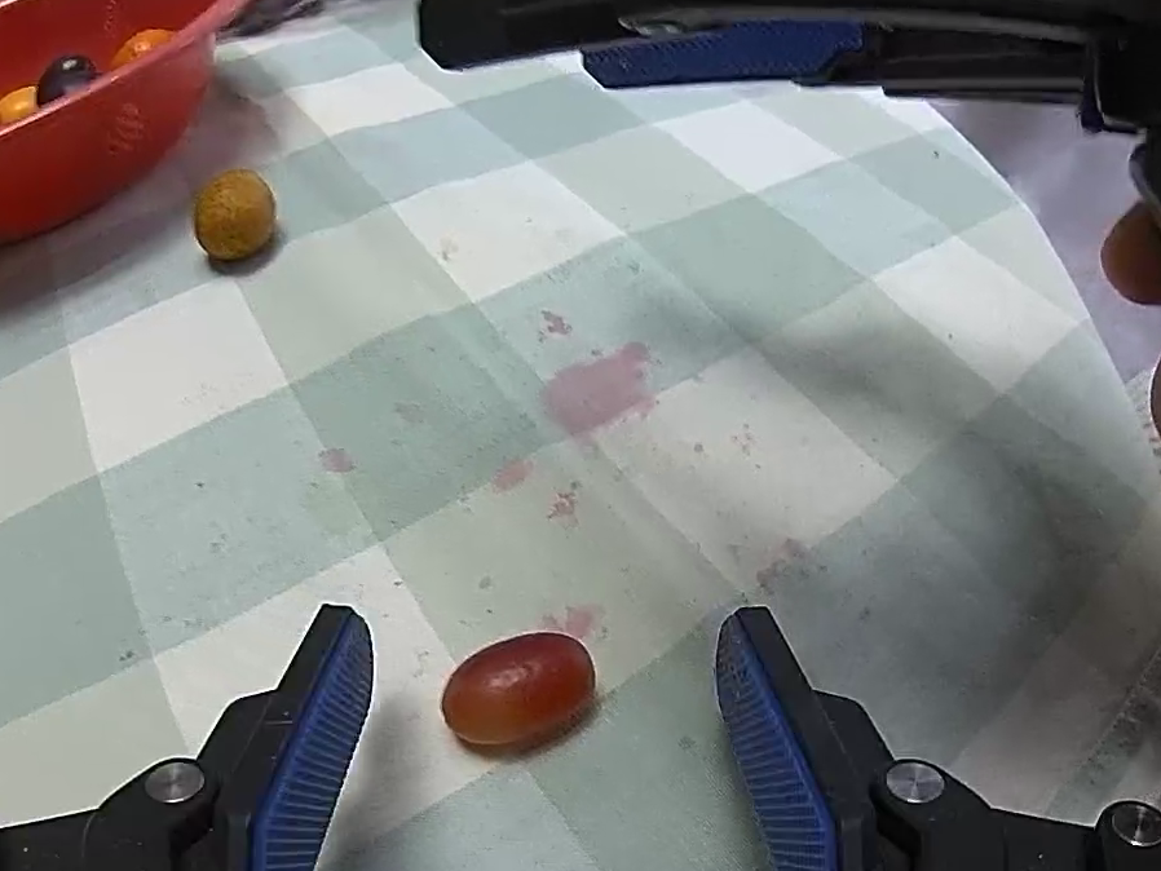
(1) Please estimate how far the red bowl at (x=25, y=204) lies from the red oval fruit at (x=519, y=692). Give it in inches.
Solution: Roughly 8.7 in in a straight line.
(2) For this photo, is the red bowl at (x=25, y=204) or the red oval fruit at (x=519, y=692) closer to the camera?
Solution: the red oval fruit
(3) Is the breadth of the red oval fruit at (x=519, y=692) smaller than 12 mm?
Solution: no
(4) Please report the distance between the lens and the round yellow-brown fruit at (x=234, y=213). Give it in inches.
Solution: Roughly 8.3 in.
